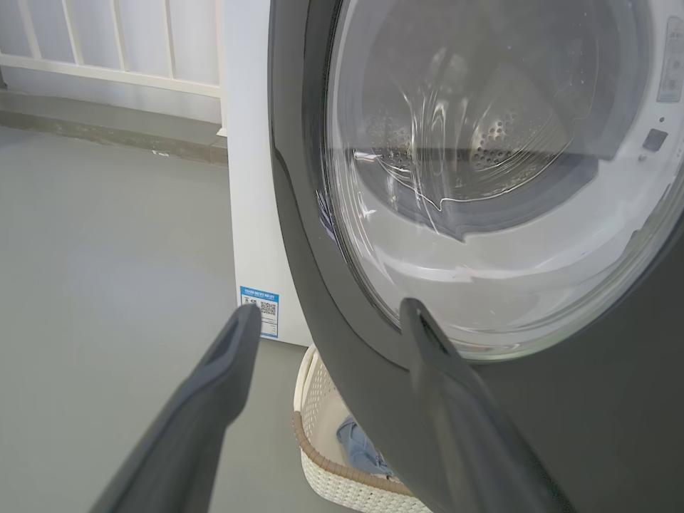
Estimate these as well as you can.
Q: Pixel [107, 237] closer than 100 cm to the lens?
A: yes
Q: Distance of pixel [19, 338] from the lens?
A: 55.8 cm
Q: Distance from pixel [107, 237] to pixel [272, 287]?
A: 50.1 cm
Q: What depth does the camera see pixel [77, 95] at?
A: 121.7 cm
Q: Estimate the camera's range to pixel [179, 229].
A: 84.9 cm
